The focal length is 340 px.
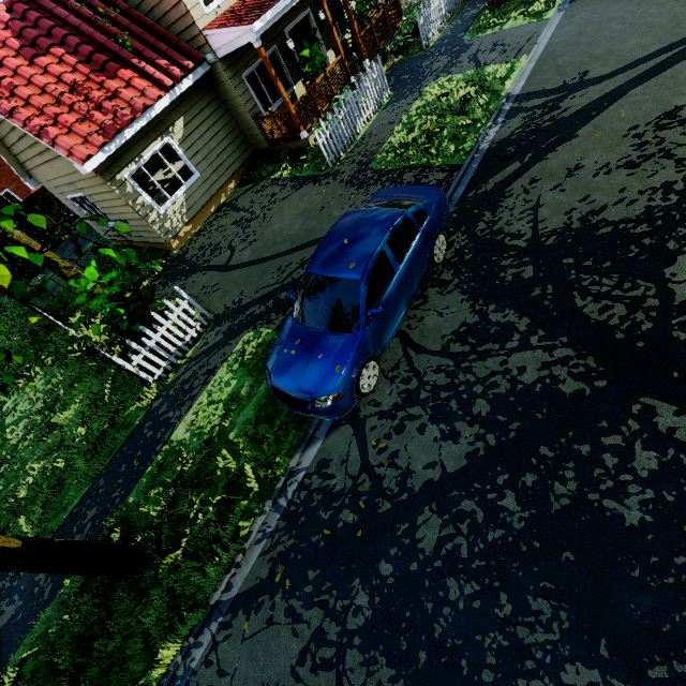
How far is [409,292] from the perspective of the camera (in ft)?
18.5

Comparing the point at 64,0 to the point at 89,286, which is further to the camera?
the point at 64,0

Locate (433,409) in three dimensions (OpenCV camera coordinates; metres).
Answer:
(1.27, 0.94, 4.81)

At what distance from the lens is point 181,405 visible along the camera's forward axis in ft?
23.2

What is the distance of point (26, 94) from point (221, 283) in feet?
23.0

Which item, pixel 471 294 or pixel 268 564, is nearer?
pixel 268 564

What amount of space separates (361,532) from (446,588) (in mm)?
1119

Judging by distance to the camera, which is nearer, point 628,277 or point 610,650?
point 610,650

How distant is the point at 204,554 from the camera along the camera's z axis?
16.6 ft

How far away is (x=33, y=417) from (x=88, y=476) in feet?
13.9

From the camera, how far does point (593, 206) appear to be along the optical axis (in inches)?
221

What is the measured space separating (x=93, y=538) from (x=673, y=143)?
1193 cm

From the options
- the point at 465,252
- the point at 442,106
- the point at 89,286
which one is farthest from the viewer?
the point at 442,106

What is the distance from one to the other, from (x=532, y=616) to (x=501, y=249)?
16.7ft

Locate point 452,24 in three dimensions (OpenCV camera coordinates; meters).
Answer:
(4.17, -12.11, 13.03)

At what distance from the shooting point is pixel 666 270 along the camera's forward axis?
4.52 m

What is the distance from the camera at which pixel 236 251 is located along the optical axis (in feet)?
32.2

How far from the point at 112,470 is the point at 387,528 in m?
5.85

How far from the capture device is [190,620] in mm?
4473

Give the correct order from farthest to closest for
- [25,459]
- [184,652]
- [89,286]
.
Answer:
[25,459]
[89,286]
[184,652]

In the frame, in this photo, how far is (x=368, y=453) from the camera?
4859 millimetres

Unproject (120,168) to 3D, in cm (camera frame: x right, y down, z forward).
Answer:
(-648, -508, 1000)

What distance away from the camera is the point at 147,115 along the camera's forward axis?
9.84 meters
